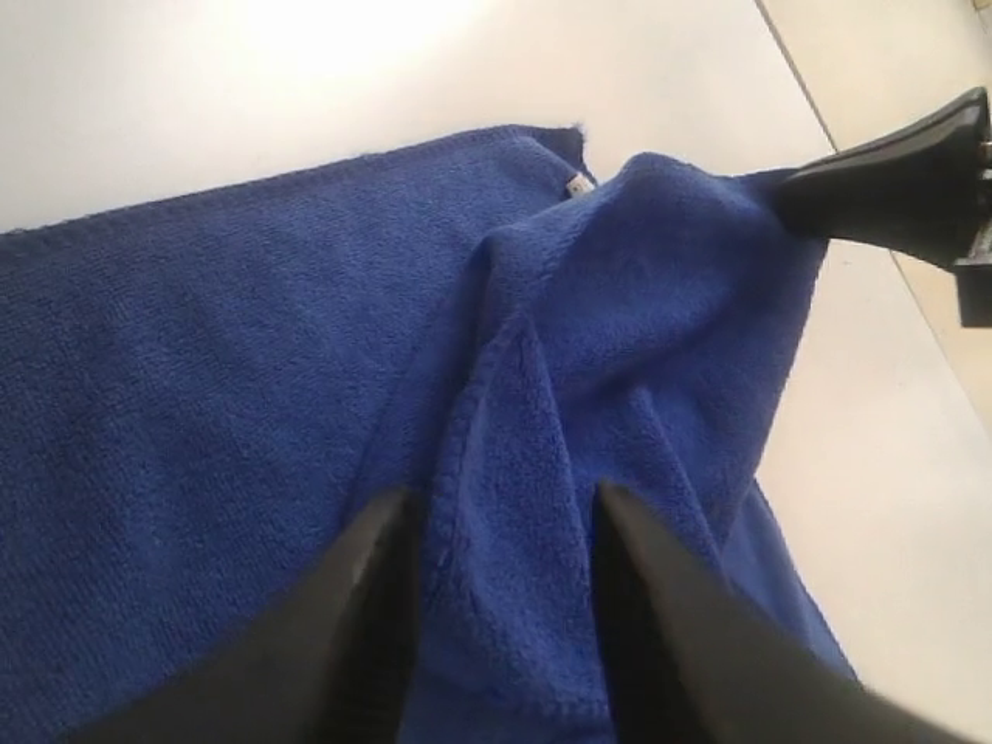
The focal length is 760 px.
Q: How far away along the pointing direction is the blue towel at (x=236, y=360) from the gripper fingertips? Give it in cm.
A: 6.2
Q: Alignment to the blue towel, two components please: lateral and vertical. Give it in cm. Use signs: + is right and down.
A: (-6.1, -0.5)
